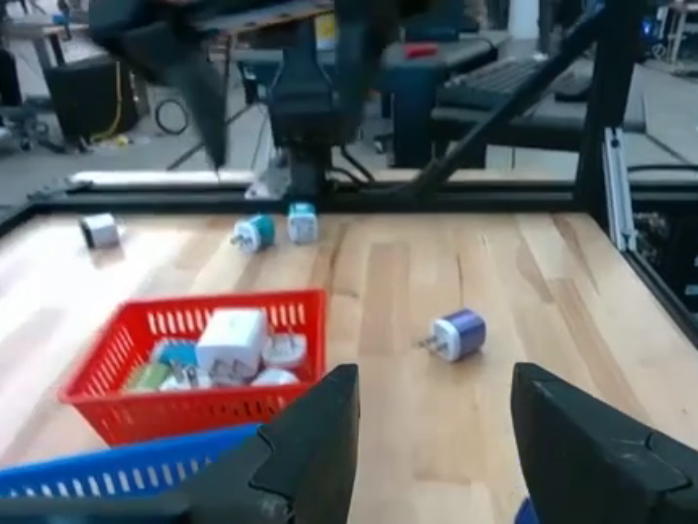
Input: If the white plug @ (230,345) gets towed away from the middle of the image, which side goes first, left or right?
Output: left
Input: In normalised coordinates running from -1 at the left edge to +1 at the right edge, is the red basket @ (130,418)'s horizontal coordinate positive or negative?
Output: negative
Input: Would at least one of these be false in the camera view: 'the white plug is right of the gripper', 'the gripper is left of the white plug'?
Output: yes
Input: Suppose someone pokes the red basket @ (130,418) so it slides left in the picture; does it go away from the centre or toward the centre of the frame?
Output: away from the centre
